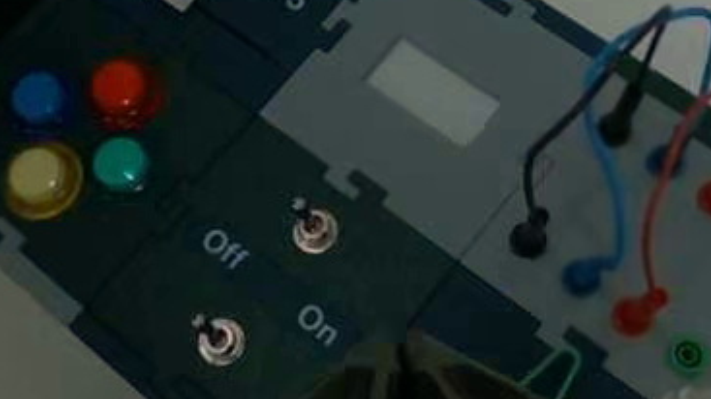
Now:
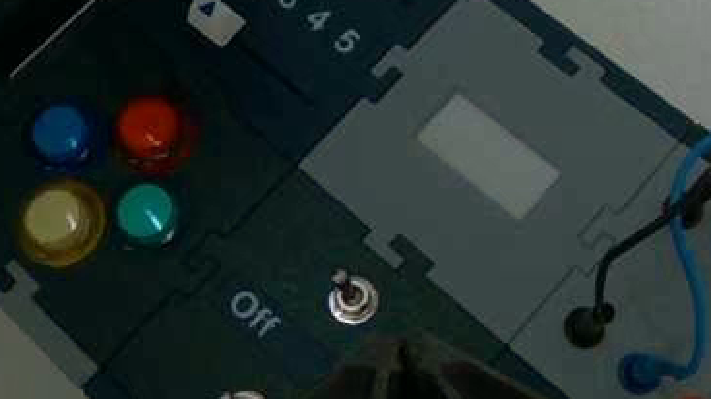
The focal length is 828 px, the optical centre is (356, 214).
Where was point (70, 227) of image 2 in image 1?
[51, 182]
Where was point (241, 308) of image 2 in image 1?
[212, 245]
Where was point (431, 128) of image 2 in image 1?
[379, 72]
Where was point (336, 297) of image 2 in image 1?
[299, 228]
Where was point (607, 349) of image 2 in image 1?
[550, 261]
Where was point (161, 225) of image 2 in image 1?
[135, 175]
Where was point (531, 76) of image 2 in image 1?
[470, 18]
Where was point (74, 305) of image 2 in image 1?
[58, 252]
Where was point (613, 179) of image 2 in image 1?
[548, 106]
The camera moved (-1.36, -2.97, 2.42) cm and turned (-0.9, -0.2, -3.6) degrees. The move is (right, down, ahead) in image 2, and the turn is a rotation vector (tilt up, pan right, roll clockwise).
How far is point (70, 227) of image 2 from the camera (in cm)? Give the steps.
In image 1: (51, 182)
Lens distortion: small
With the camera's turn undone = (51, 182) rotated by (0.9, 0.2, 3.6) degrees = (57, 150)
Disparity in y = 150 − 227 = -77 px
Pixels from centre = 150 − 214 = -64 px
Depth = (focal length × move down − pixels from centre × move ahead) ÷ disparity = (828 × (-2.97) − (-64) × 2.42) ÷ (-77) = (-2459.16 − (-154.88)) ÷ (-77) = -2304.28 ÷ (-77) = 29.9 cm
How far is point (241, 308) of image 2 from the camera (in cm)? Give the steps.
In image 1: (212, 245)
Lens distortion: small
With the camera's turn undone = (212, 245) rotated by (0.9, 0.2, 3.6) degrees = (214, 223)
Disparity in y = 223 − 308 = -85 px
Pixels from centre = 223 − 214 = 9 px
Depth = (focal length × move down − pixels from centre × move ahead) ÷ disparity = (828 × (-2.97) − 9 × 2.42) ÷ (-85) = (-2459.16 − 21.78) ÷ (-85) = -2480.94 ÷ (-85) = 29.2 cm
